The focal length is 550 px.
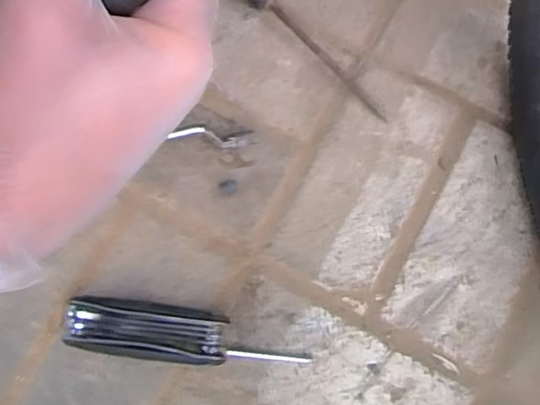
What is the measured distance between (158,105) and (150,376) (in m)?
0.28

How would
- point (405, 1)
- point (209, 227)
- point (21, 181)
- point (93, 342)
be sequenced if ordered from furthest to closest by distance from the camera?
point (405, 1) > point (209, 227) > point (93, 342) > point (21, 181)

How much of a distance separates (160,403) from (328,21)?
33.7 centimetres

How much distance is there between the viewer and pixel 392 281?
426 millimetres

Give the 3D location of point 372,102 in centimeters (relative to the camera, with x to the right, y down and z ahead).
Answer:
(8.4, -8.3, 45.9)

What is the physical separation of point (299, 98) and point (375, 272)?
15.5 cm

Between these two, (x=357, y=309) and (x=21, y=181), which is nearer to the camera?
(x=21, y=181)

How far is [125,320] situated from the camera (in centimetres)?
39.6

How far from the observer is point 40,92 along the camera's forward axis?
0.16 m

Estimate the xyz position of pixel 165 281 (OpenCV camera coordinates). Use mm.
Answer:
(-80, 60, 418)

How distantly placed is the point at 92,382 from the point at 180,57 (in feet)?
0.98

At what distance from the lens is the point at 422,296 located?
0.42 metres

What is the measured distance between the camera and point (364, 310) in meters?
0.42

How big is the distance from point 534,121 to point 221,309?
273 mm

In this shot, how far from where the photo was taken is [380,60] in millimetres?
469

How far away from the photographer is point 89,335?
15.42 inches

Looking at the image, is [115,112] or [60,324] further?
[60,324]

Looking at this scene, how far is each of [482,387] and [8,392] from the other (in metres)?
0.34

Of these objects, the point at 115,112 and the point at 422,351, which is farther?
the point at 422,351

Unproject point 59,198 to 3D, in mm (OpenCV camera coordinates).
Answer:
(-66, -1, 171)

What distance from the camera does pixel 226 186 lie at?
434 mm

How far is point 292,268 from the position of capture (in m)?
0.42

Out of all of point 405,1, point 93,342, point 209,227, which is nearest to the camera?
point 93,342
